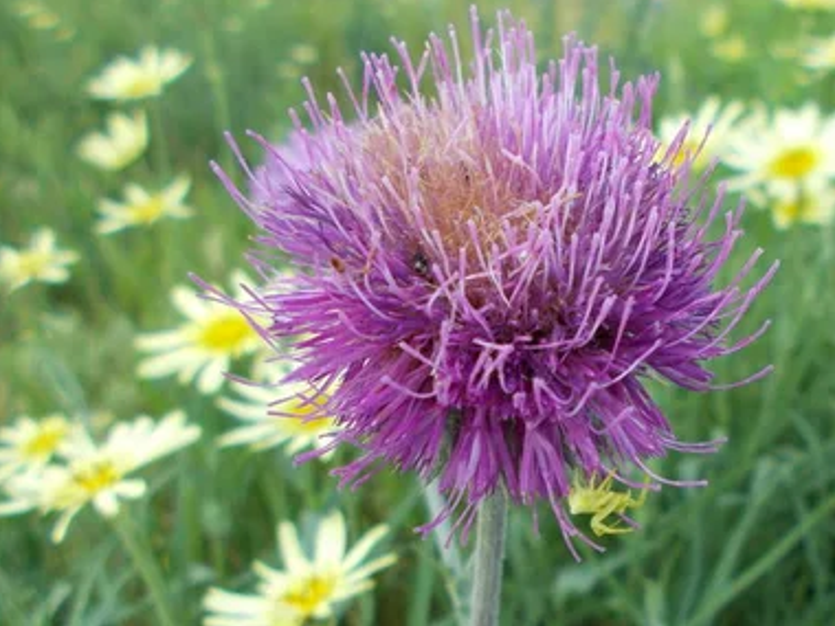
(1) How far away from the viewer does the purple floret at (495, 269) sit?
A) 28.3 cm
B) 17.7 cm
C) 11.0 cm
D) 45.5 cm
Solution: C
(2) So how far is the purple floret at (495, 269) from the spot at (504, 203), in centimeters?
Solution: 1.1 cm
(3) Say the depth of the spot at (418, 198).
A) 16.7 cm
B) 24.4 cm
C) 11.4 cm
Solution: C
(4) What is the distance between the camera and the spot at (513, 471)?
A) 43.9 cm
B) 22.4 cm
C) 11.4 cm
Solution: C
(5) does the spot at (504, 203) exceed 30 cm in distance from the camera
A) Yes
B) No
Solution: B
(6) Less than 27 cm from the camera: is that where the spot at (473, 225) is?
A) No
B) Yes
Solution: B
